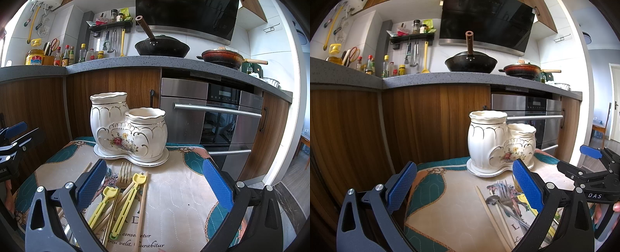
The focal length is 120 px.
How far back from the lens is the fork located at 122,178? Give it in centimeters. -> about 21.6 cm
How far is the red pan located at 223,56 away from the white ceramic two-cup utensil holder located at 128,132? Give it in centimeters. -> about 75.1 cm
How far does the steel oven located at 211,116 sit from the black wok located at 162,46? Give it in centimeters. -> about 45.7 cm
